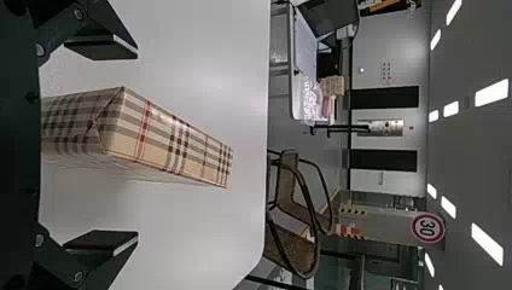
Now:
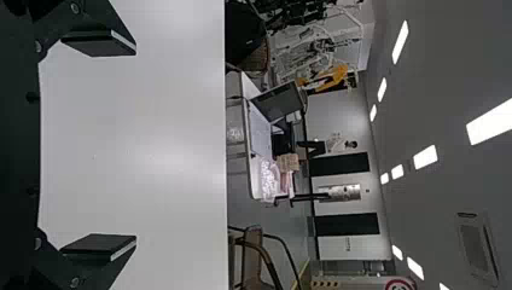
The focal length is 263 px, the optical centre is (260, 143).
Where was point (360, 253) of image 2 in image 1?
[392, 187]
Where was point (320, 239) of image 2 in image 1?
[353, 171]
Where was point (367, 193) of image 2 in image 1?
[410, 130]
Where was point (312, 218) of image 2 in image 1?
[347, 150]
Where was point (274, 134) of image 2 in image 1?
[321, 53]
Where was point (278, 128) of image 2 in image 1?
[325, 46]
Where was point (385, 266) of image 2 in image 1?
[416, 202]
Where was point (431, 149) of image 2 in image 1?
[502, 84]
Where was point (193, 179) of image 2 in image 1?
[233, 76]
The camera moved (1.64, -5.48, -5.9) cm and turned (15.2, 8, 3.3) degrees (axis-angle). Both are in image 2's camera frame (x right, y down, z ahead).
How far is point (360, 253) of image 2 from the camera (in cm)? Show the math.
Match in image 1: (392, 187)
Lens distortion: small
With the camera's turn undone = (392, 187) rotated by (-15.2, -8, -3.3) degrees = (361, 252)
Parallax in x = 361 - 360 = 1 px, too small to triangulate
Estimated depth ~ 823.5 cm
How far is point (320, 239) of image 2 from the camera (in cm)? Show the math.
Match in image 1: (353, 171)
Lens distortion: small
With the camera's turn undone = (353, 171) rotated by (-15.2, -8, -3.3) degrees = (321, 238)
Parallax in x = 321 - 320 = 1 px, too small to triangulate
Estimated depth ~ 841.4 cm
